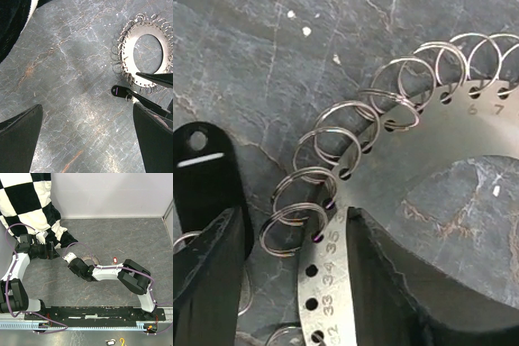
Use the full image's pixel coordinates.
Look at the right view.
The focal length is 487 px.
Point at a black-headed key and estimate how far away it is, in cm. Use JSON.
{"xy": [202, 173], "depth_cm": 15.4}
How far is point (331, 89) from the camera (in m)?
0.163
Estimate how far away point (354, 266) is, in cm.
12.8
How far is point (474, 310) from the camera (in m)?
0.074
